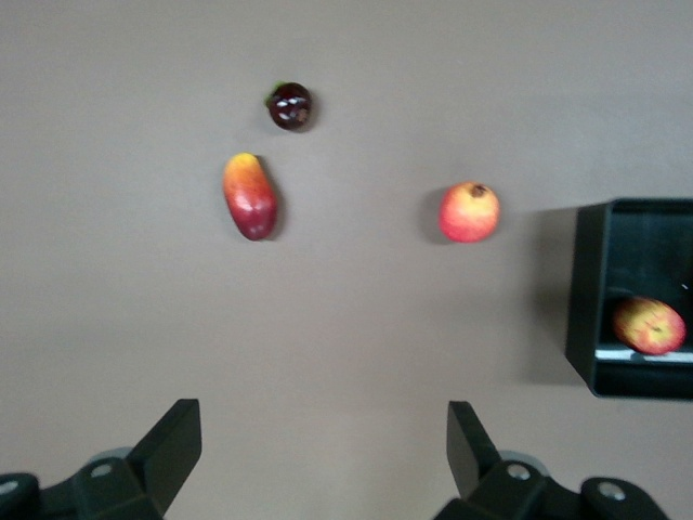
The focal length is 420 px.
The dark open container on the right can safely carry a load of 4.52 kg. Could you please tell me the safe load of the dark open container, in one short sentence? Its safe load is 4.52 kg.
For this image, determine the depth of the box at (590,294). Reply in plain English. The range from the camera to the box at (590,294) is 51.6 centimetres.
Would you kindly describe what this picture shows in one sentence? Three pieces of fruit lie on a plain grey surface, with another piece in a dark box on the right and two black gripper fingers at the bottom.
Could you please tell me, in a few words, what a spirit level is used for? Checking surfaces are level
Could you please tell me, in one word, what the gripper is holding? Nothing
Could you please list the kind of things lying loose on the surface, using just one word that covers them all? Fruit
